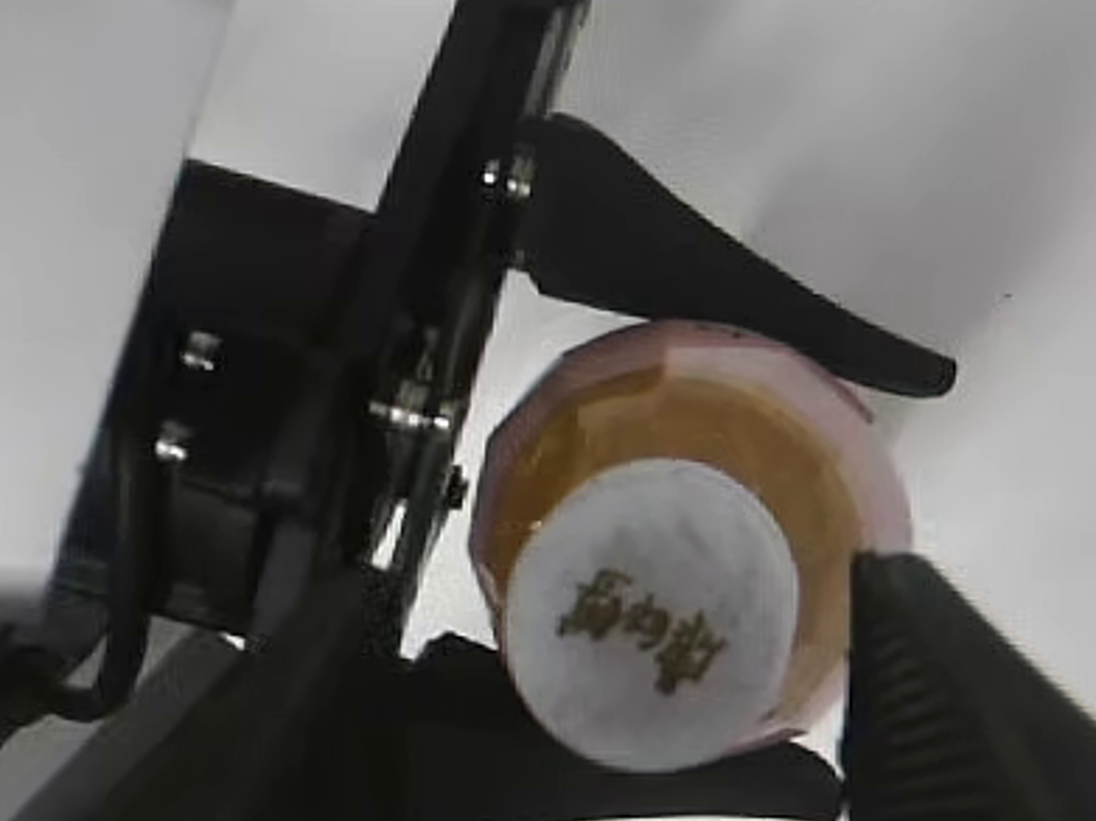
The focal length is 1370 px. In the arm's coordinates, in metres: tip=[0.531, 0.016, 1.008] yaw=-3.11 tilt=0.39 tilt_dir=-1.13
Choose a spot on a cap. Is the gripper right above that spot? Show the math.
Cap: pixel (657, 612)
Where the gripper would land: (645, 623)
Gap right in the picture ≈ 0.001 m
Gap up in the picture ≈ 0.001 m
Picture right, in the arm's axes = (cos(yaw), sin(yaw)) = (cos(-3.11), sin(-3.11)) = (-1.000, -0.032)
Picture up, in the arm's axes = (-sin(yaw), cos(yaw)) = (0.032, -1.000)
Move = gap right · picture right + gap up · picture up = 0.001 · (-1.000, -0.032) + 0.001 · (0.032, -1.000) = (-0.001, -0.001) m
Target = tip + move = (0.531, 0.016) + (-0.001, -0.001) = (0.530, 0.015) m
Length of the move = √((-0.001)² + (-0.001)²) = 0.001 m
Lined up (within 0.02 m)? 0.001 < 0.02, so yes
